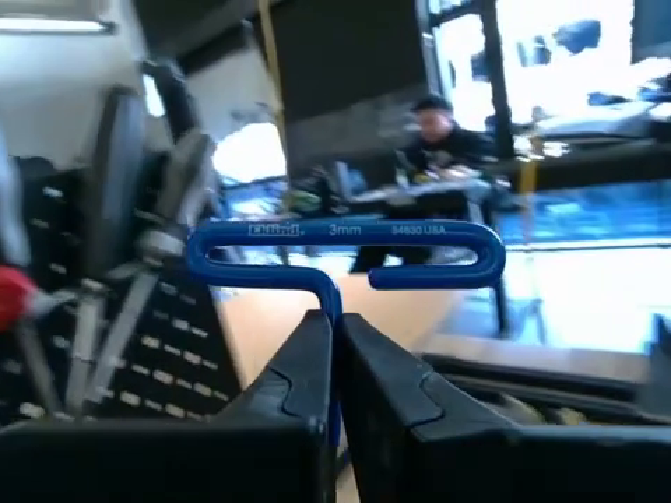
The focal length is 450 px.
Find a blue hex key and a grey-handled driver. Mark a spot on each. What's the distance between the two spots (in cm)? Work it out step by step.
Blue hex key: at (390, 232), depth ≈ 11.2 cm
Grey-handled driver: at (188, 180), depth ≈ 28.9 cm
Offset in the image plane ≈ 9.6 cm
Depth offset = 28.9 − 11.2 = 17.7 cm
Distance = √(offset in the image plane² + depth offset²) = √(9.6² + 17.7²) = 20.1 cm
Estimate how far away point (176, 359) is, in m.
0.303
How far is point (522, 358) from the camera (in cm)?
70.2
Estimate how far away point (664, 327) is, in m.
0.640
